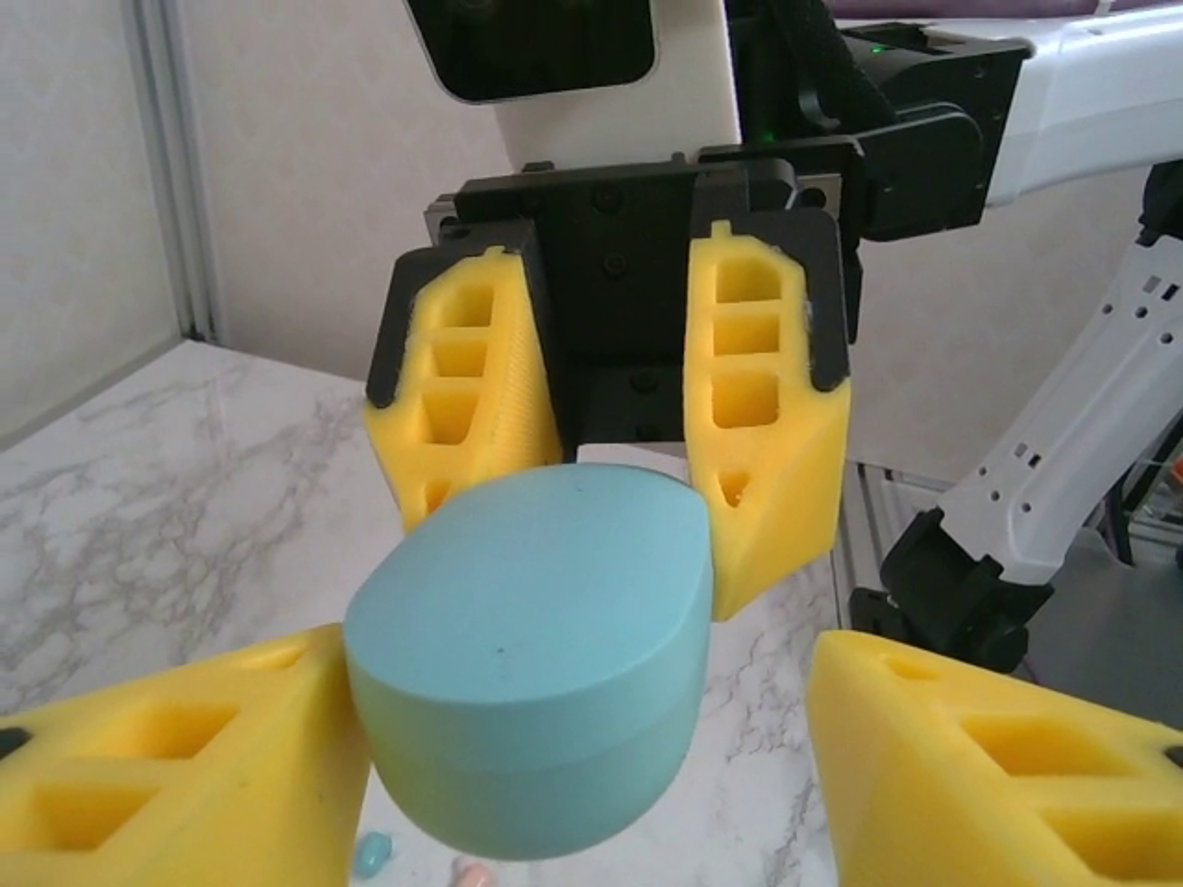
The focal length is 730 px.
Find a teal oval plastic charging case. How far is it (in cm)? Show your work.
Location: (527, 636)
Opposite edges: (348, 661), (705, 661)
Size in the image = 705 - 348 = 357 px
True size ≈ 3.9 cm
Depth = focal length × true size / size in the image = 730 × 3.9 / 357 = 8.0 cm
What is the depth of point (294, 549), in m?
0.56
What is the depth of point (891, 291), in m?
0.69
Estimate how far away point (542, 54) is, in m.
0.13
